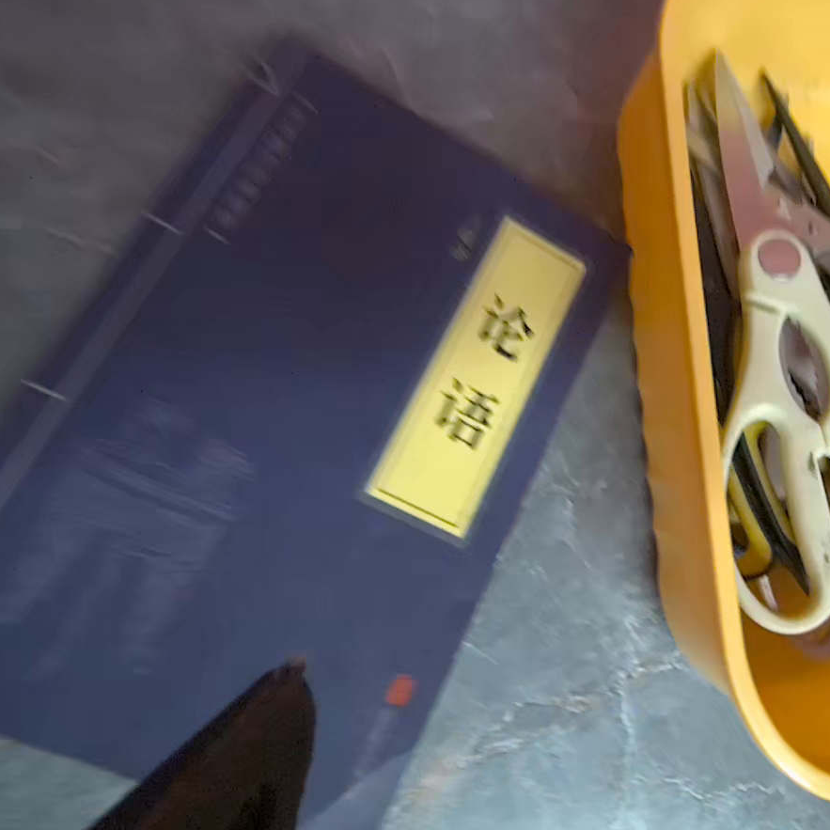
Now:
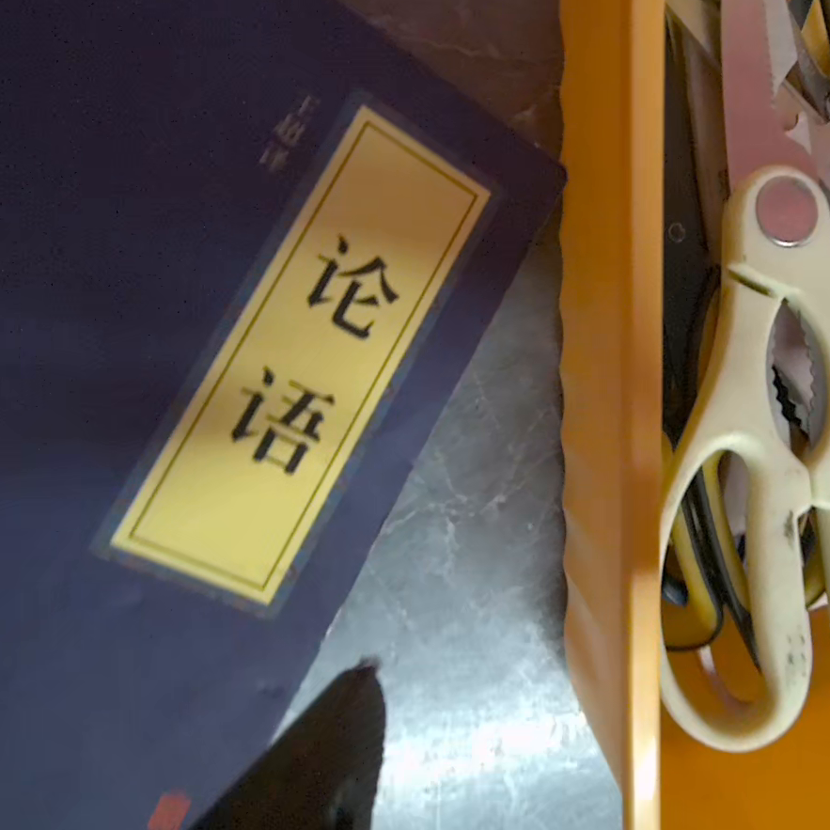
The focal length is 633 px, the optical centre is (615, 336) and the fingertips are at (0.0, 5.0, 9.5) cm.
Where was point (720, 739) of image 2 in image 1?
[782, 624]
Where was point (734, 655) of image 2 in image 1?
[785, 581]
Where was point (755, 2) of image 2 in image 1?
[741, 138]
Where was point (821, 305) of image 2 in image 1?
[813, 317]
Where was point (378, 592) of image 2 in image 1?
[523, 552]
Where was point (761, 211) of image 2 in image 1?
[762, 259]
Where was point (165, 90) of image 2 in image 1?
[401, 217]
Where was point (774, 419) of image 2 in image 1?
[790, 394]
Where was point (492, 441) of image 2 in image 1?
[594, 442]
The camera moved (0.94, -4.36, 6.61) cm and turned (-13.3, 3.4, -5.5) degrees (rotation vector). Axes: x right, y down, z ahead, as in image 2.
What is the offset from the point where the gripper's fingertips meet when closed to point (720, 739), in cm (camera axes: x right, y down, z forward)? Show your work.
In image 1: (782, 624)
Lens distortion: small
With the camera's turn undone = (782, 624) rotated by (13.3, -3.4, 5.5) degrees = (712, 470)
Disparity in y = 470 - 739 = -269 px
Pixels from centre = 470 - 336 = 134 px
Depth = (focal length * move down - pixels from centre * move ahead) / disparity = (633 * (-4.36) - 134 * 6.61) / (-269) = (-2759.88 - 885.74) / (-269) = -3645.62 / (-269) = 13.6 cm
Right of the camera ~ 2.3 cm
Down from the camera ~ 8.1 cm
Offset = (right, down, depth) - fingertips = (2.3, 8.1, 13.6) - (0.0, 5.0, 9.5) = (2.3, 3.1, 4.1) cm
Between the fingers? no
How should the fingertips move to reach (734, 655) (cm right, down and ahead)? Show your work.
In image 1: (785, 581)
Lens distortion: small
With the camera's turn undone = (785, 581) rotated by (13.3, -3.4, 5.5) degrees = (721, 434)
Disparity in y = 434 - 655 = -221 px
Pixels from centre = 434 - 336 = 98 px
Depth = (focal length * move down - pixels from centre * move ahead) / disparity = (633 * (-4.36) - 98 * 6.61) / (-221) = (-2759.88 - 647.78) / (-221) = -3407.66 / (-221) = 15.4 cm
Right of the camera ~ 2.9 cm
Down from the camera ~ 7.3 cm
Offset = (right, down, depth) - fingertips = (2.9, 7.3, 15.4) - (0.0, 5.0, 9.5) = (2.9, 2.3, 5.9) cm
Between the fingers? no
